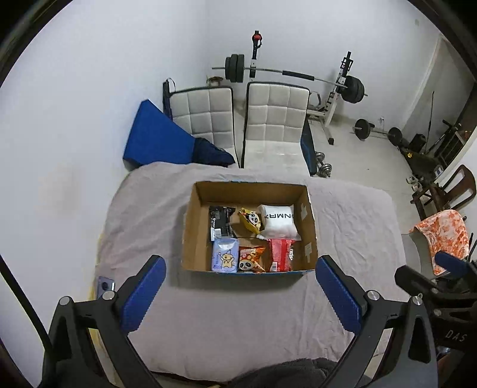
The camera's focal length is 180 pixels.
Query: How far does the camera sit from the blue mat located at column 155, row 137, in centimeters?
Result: 72.0 centimeters
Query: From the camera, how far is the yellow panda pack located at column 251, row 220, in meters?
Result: 0.520 meters
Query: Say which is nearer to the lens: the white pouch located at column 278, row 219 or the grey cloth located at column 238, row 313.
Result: the grey cloth
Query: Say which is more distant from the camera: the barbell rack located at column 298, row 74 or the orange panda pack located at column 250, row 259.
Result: the barbell rack
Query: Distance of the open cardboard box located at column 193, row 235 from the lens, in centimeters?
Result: 50.9 centimeters
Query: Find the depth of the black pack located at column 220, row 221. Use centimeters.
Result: 54.4 centimeters
